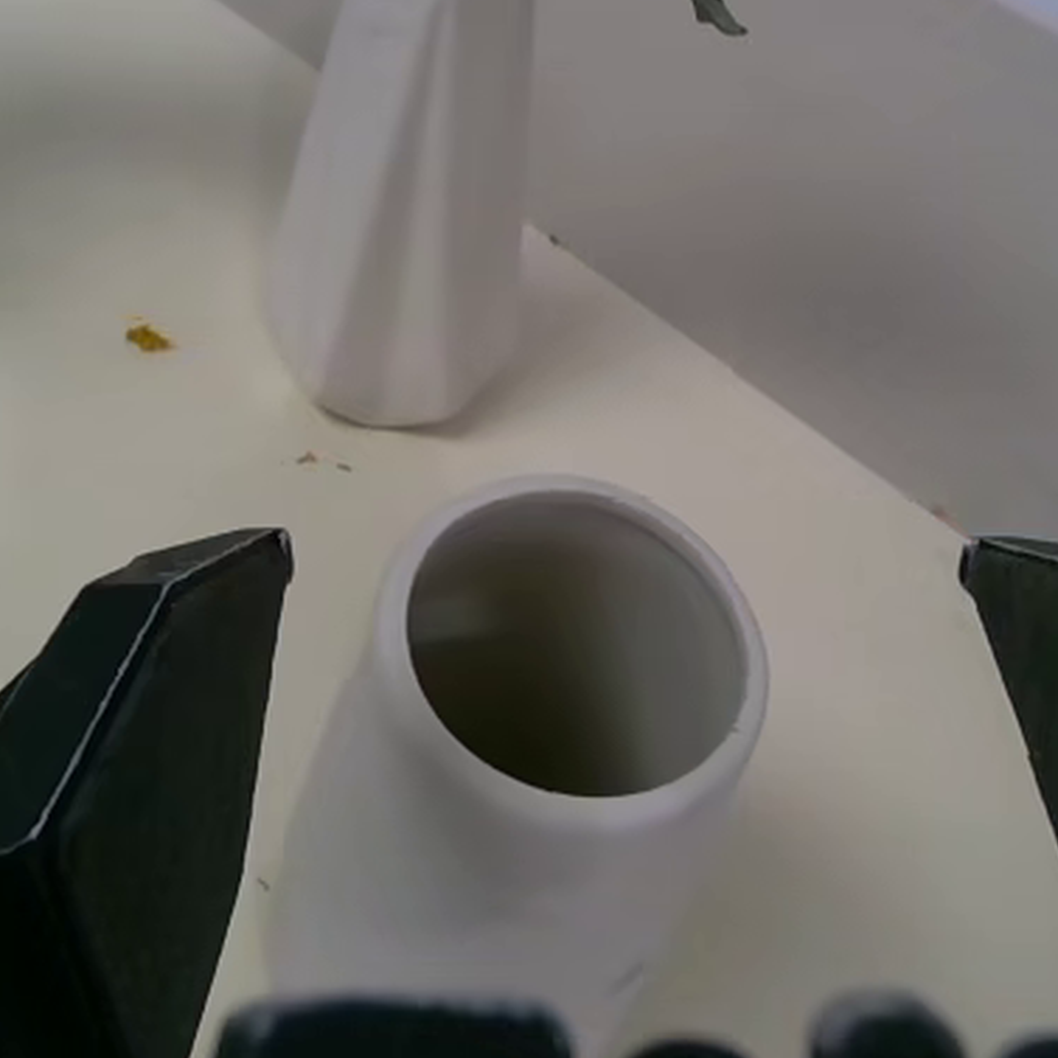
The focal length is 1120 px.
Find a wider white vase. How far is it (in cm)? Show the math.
Position in the image: (394, 259)
Edges: (303, 141), (521, 206)
Size in the image = √((521 − 303)² + (206 − 141)²) = 227 px
True size ≈ 6.2 cm
Distance = focal length × true size / size in the image = 1120 × 6.2 / 227 = 30.6 cm
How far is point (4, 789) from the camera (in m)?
0.060
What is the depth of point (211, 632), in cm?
8.0
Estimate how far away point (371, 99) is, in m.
0.276
